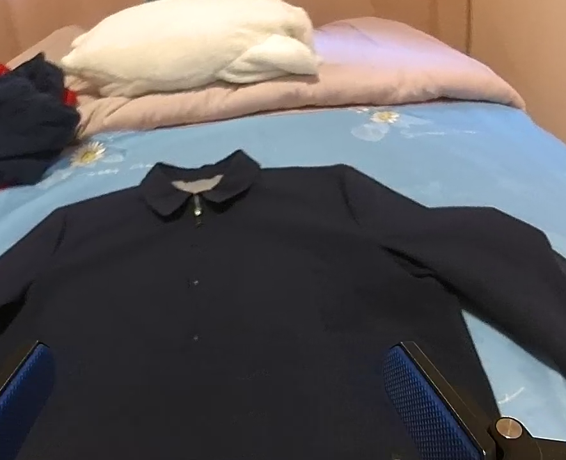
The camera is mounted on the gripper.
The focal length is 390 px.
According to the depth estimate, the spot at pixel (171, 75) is twenty-eight inches from the camera.
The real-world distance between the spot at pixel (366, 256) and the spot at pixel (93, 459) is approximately twelve inches.
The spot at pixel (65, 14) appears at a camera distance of forty-six inches.
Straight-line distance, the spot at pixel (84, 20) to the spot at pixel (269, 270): fifty-three inches.
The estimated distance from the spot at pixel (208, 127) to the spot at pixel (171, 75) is five inches.
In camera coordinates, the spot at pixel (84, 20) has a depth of forty-seven inches.
